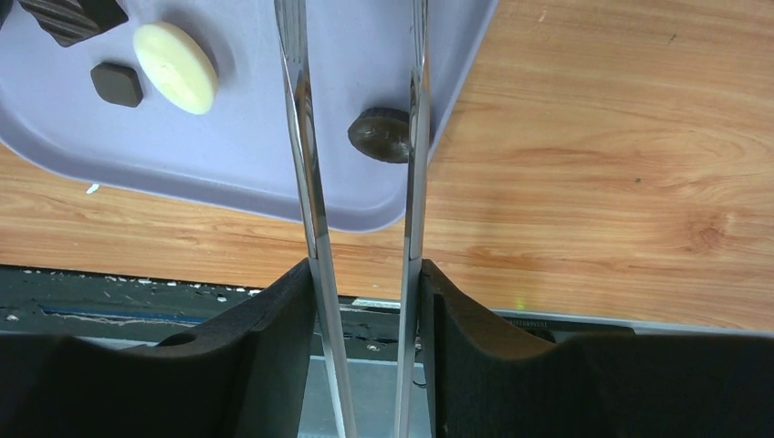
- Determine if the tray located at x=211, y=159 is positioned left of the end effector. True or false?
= true
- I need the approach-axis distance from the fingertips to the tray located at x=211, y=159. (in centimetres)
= 8.5
